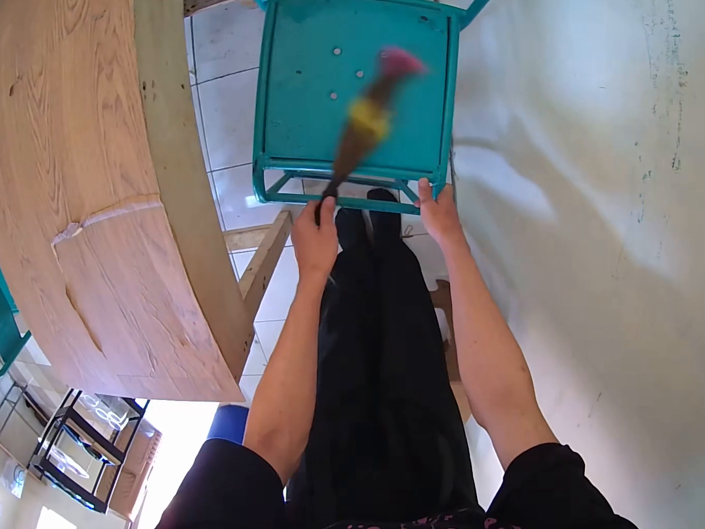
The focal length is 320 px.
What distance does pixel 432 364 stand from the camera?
0.58m

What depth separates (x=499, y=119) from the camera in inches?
22.41

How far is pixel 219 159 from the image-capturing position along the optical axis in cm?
91.0

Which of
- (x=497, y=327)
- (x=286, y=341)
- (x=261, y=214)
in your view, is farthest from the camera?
(x=261, y=214)

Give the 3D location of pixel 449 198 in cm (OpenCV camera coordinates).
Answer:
(16.1, -11.1, 50.9)

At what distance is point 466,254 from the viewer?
0.43 m

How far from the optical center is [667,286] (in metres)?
0.22

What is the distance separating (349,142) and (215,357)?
1.213ft

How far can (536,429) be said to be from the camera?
0.23m

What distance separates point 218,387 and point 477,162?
2.495ft

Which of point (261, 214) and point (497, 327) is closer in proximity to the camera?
point (497, 327)

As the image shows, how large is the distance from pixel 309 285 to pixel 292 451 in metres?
0.23

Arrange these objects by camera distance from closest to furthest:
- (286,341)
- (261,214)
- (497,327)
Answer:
1. (497,327)
2. (286,341)
3. (261,214)

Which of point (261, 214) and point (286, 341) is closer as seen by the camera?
point (286, 341)

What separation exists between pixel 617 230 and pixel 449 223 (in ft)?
0.83

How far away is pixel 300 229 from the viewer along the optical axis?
482 millimetres

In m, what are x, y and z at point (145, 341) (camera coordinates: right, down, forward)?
(-0.296, 0.105, 0.374)

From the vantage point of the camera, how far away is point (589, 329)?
14.57 inches

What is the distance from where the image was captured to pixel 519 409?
26.0 cm

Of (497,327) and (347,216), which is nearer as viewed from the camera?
(497,327)

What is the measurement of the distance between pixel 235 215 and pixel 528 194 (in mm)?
863

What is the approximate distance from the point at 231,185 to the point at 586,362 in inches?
40.64

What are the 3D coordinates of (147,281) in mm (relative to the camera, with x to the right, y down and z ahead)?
(-251, 17, 331)
